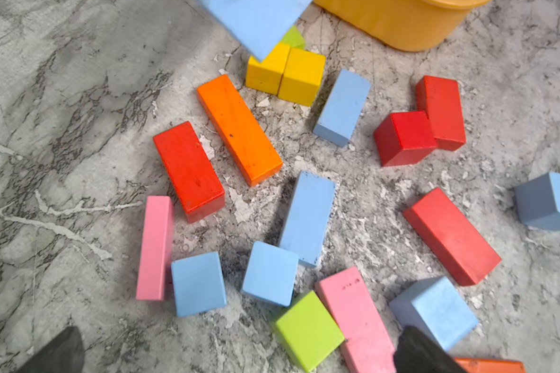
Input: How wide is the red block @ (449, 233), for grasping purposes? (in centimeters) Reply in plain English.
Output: It's about 3.2 centimetres across.
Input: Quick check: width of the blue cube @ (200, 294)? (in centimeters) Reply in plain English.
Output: Something like 2.8 centimetres.
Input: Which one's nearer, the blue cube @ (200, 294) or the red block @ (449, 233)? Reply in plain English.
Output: The blue cube is closer to the camera.
